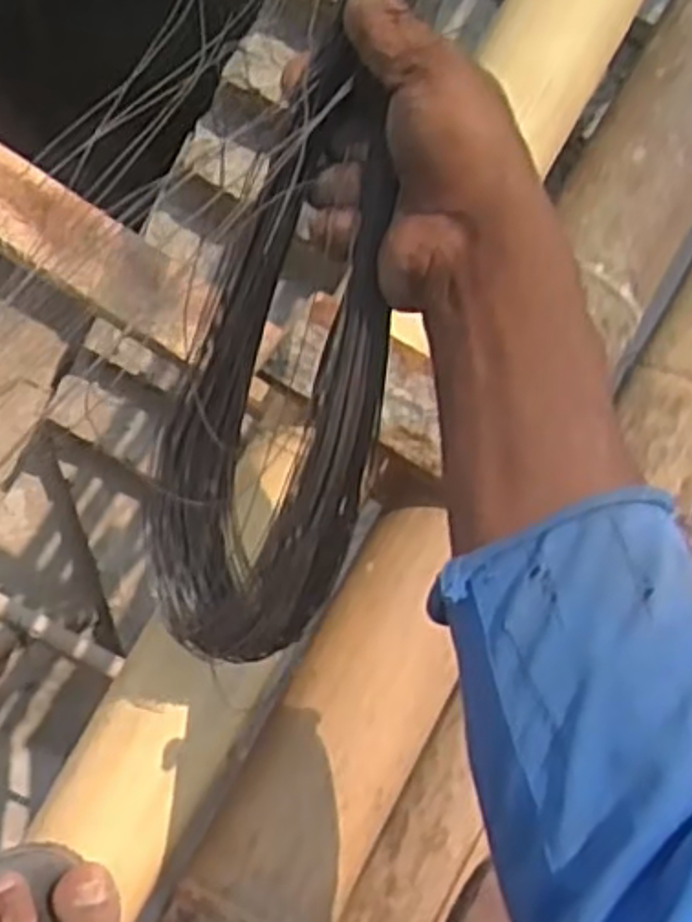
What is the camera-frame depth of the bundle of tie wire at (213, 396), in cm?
45.8
